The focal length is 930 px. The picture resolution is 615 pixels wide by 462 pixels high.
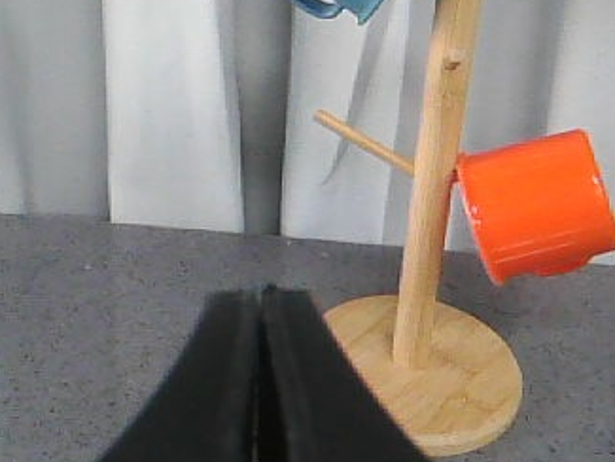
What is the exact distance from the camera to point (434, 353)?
58.3 cm

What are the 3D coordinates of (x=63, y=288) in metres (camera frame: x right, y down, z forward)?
(-0.166, 0.039, 0.634)

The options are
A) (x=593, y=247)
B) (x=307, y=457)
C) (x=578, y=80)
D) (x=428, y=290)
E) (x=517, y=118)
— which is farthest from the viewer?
(x=517, y=118)

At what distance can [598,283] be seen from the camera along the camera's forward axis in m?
0.680

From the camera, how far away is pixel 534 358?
0.605 metres

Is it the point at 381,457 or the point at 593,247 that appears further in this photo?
the point at 593,247

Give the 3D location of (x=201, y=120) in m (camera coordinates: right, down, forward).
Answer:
(-0.076, -0.079, 0.663)

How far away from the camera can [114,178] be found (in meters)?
0.704

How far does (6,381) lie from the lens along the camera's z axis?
55.4cm

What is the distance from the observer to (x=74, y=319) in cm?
60.8

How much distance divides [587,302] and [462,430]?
0.177m

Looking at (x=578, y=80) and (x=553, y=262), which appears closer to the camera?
(x=553, y=262)

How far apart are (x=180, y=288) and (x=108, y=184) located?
4.85 inches

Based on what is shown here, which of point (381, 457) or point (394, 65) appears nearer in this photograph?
point (381, 457)

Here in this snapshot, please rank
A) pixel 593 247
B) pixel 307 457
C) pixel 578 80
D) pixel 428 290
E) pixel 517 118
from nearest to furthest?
pixel 307 457 → pixel 593 247 → pixel 428 290 → pixel 578 80 → pixel 517 118

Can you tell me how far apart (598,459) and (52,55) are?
1.478 feet

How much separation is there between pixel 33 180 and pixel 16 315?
0.151m

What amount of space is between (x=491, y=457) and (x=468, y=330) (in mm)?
95

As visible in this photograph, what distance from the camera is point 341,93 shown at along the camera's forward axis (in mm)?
634

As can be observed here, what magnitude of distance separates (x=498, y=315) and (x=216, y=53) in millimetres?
259

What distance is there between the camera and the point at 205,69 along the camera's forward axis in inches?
25.18

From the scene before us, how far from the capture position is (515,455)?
534mm

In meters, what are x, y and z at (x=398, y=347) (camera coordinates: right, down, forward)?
(0.054, 0.068, 0.570)
